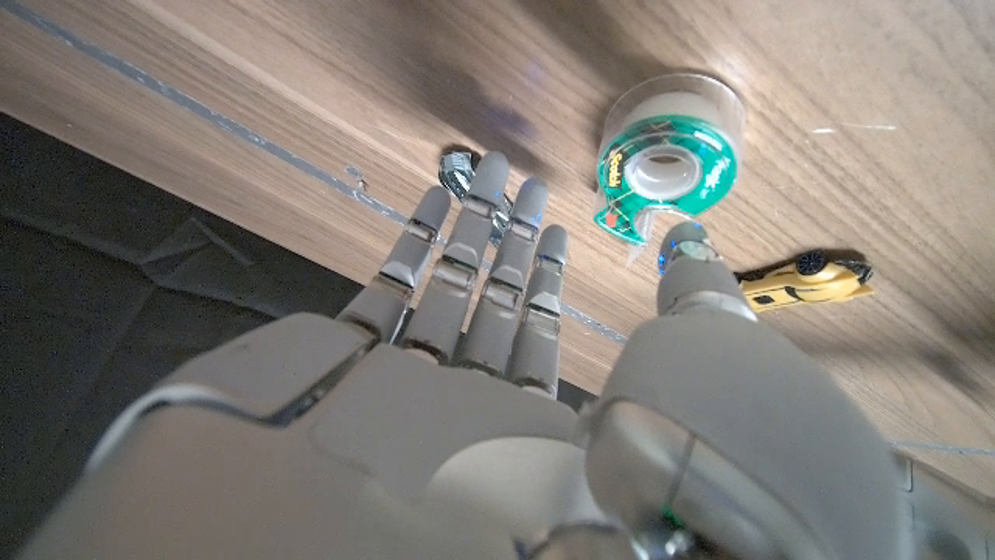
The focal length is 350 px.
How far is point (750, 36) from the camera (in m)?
0.117
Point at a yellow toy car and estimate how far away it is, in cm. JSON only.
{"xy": [802, 279], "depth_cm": 19.2}
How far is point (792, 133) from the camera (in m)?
0.139
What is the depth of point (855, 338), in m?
0.246
